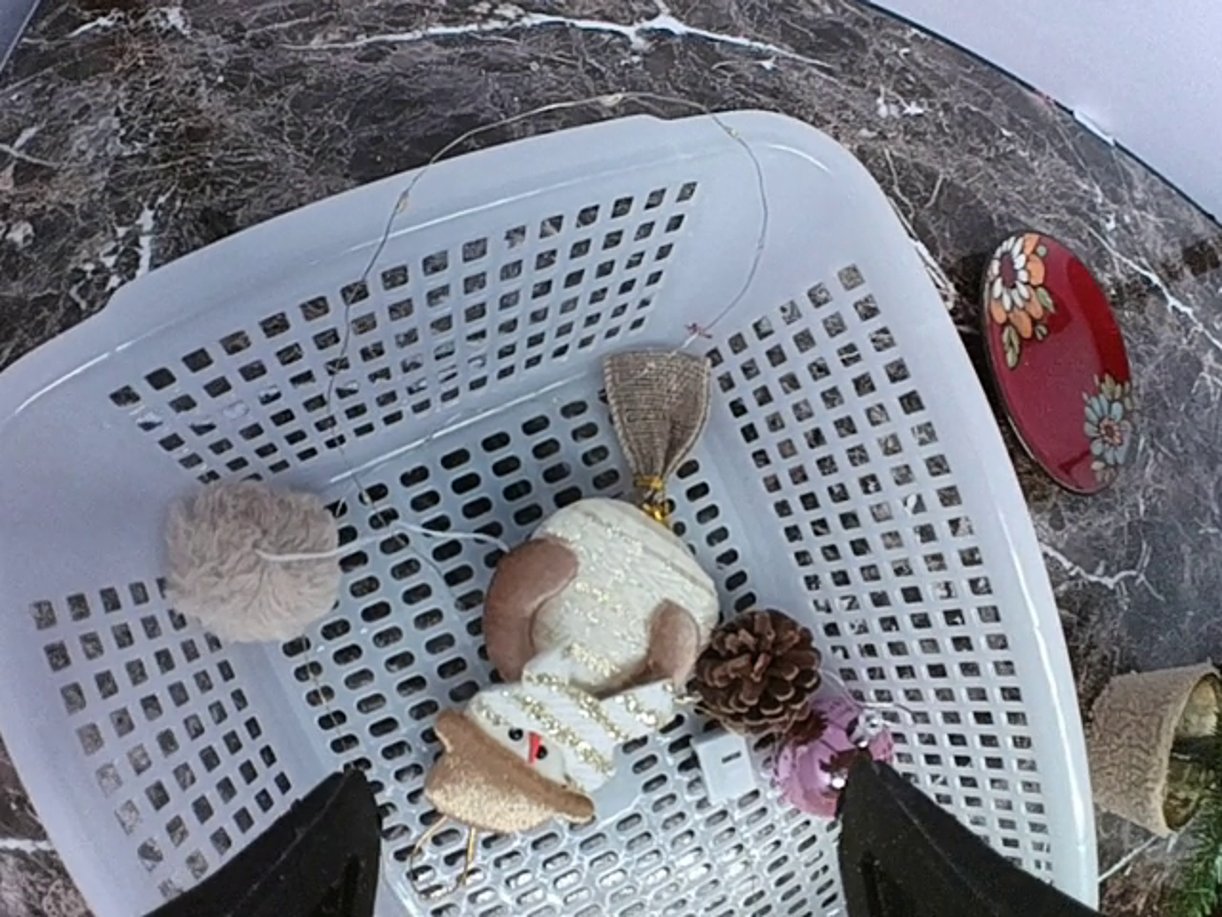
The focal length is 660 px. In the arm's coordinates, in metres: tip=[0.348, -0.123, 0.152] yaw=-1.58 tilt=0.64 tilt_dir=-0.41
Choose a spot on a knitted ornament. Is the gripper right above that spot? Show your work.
Knitted ornament: pixel (575, 661)
Spot straight below the gripper: (510, 688)
Error right in the image ≈ 0.023 m
Error up in the image ≈ 0.008 m
Image right, in the arm's axes = (cos(yaw), sin(yaw)) = (cos(-1.58), sin(-1.58)) = (-0.009, -1.000)
Image up, in the arm's axes = (-sin(yaw), cos(yaw)) = (1.000, -0.009)
Move = error right × image right + error up × image up = 0.023 × (-0.009, -1.000) + 0.008 × (1.000, -0.009) = (0.008, -0.023) m
Target = tip + move = (0.348, -0.123) + (0.008, -0.023) = (0.356, -0.146) m
Distance to move = √(0.008² + (-0.023)²) = 0.024 m
Lined up (within 0.02 m)? 0.024 ≥ 0.02, so no
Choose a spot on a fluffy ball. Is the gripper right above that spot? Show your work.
Fluffy ball: pixel (249, 560)
Spot straight below the gripper: (510, 688)
Error right in the image ≈ -0.077 m
Error up in the image ≈ 0.039 m
Image right, in the arm's axes = (cos(yaw), sin(yaw)) = (cos(-1.58), sin(-1.58)) = (-0.009, -1.000)
Image up, in the arm's axes = (-sin(yaw), cos(yaw)) = (1.000, -0.009)
Move = error right × image right + error up × image up = -0.077 × (-0.009, -1.000) + 0.039 × (1.000, -0.009) = (0.040, 0.077) m
Target = tip + move = (0.348, -0.123) + (0.040, 0.077) = (0.388, -0.046) m
Distance to move = √(0.040² + 0.077²) = 0.087 m
Lined up (within 0.02 m)? 0.087 ≥ 0.02, so no
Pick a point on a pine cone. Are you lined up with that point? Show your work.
Pine cone: pixel (758, 669)
Spot straight below the gripper: (510, 688)
Error right in the image ≈ 0.081 m
Error up in the image ≈ 0.004 m
Image right, in the arm's axes = (cos(yaw), sin(yaw)) = (cos(-1.58), sin(-1.58)) = (-0.009, -1.000)
Image up, in the arm's axes = (-sin(yaw), cos(yaw)) = (1.000, -0.009)
Move = error right × image right + error up × image up = 0.081 × (-0.009, -1.000) + 0.004 × (1.000, -0.009) = (0.003, -0.081) m
Target = tip + move = (0.348, -0.123) + (0.003, -0.081) = (0.351, -0.204) m
Distance to move = √(0.003² + (-0.081)²) = 0.081 m
Lined up (within 0.02 m)? 0.081 ≥ 0.02, so no
